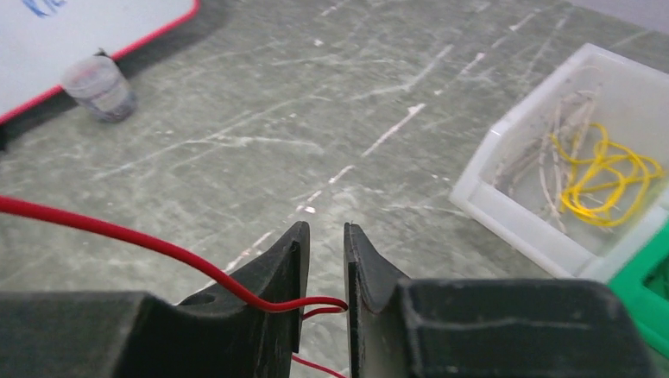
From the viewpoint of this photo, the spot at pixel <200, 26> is 0.55 m away.
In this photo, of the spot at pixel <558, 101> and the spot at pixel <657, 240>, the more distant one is the spot at pixel <558, 101>.
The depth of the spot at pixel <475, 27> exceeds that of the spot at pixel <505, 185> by 0.15 m.
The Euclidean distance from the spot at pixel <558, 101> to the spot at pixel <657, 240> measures 0.14 m.
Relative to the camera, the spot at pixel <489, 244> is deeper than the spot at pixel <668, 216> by 0.09 m.
